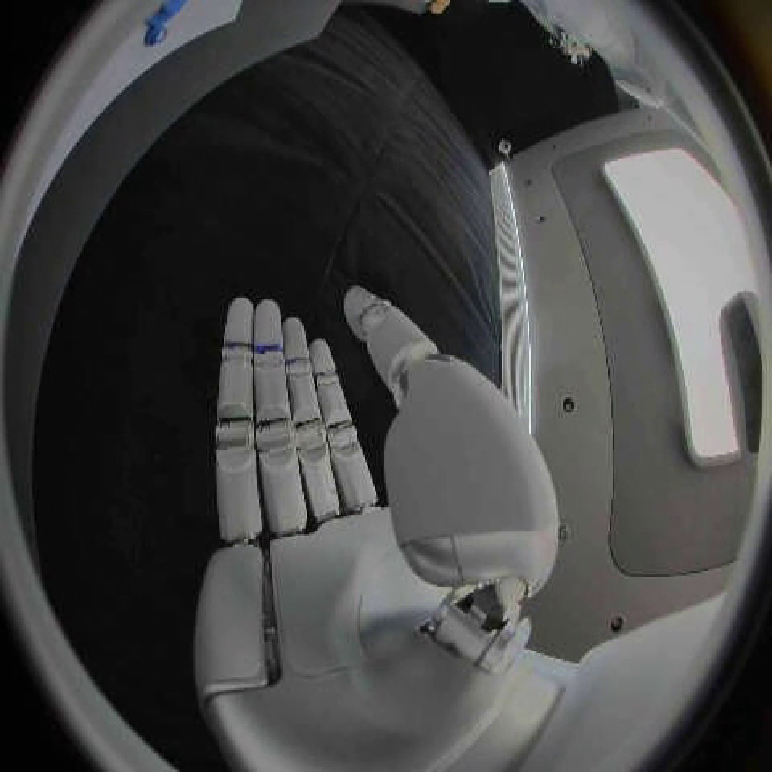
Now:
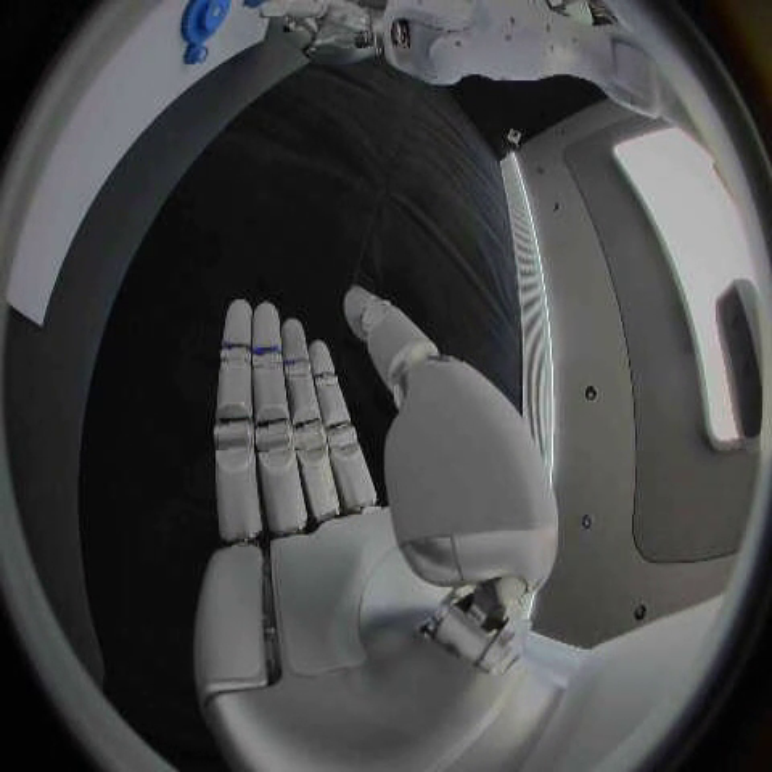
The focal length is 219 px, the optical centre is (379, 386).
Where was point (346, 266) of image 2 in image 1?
[318, 259]
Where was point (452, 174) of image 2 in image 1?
[438, 176]
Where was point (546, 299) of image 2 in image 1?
[526, 309]
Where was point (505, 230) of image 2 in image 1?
[489, 237]
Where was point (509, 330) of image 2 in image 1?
[487, 337]
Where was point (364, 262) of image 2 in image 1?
[337, 257]
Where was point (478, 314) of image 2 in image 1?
[456, 318]
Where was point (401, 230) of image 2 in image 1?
[379, 227]
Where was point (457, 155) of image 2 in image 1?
[445, 158]
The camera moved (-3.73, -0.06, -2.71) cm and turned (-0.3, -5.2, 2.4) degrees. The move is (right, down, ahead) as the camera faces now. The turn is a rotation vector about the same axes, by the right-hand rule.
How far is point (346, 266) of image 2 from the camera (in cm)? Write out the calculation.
Same point in image 1: (318, 259)
Lens distortion: too large to triangulate
Depth by eye ≈ 63.3 cm
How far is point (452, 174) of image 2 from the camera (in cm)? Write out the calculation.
Same point in image 1: (438, 176)
Lens distortion: too large to triangulate
Depth by eye ≈ 104.6 cm
